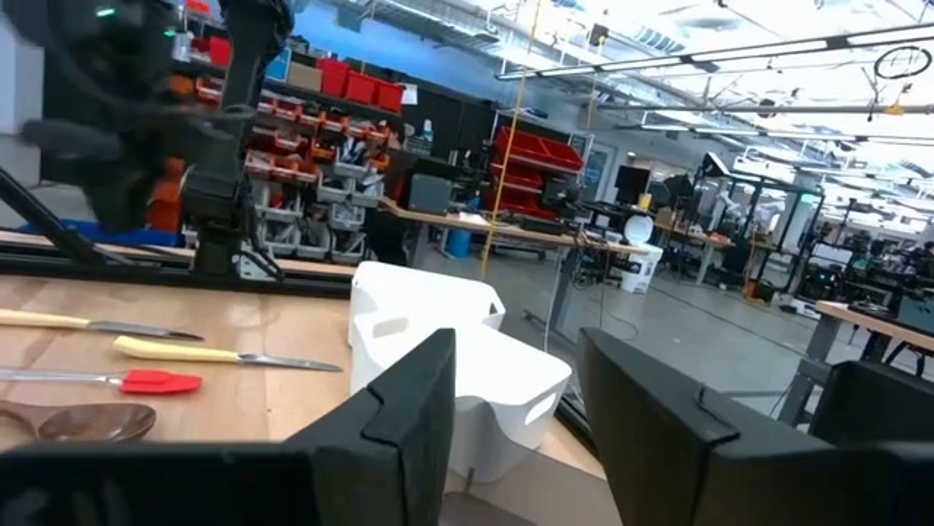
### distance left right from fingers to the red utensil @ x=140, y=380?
Left: 298 millimetres

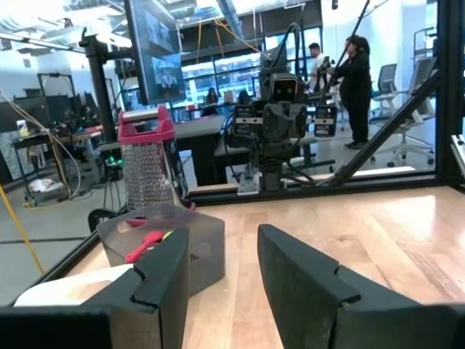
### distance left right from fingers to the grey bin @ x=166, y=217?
Left: 53 millimetres

